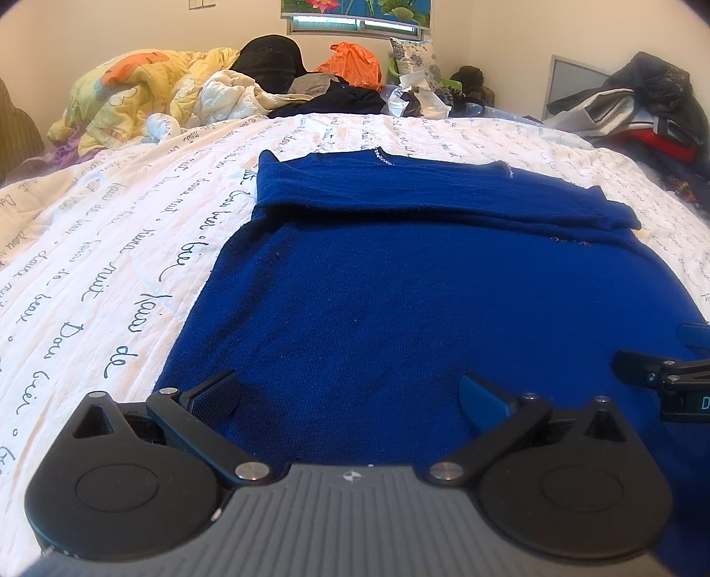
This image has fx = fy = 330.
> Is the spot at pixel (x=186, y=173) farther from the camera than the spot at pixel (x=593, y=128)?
no
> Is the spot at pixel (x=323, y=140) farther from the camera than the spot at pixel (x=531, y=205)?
yes
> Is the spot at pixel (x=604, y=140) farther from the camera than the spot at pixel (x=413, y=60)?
no
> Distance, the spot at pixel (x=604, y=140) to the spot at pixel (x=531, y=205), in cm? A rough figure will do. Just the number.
160
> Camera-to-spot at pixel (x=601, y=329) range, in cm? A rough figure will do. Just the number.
17
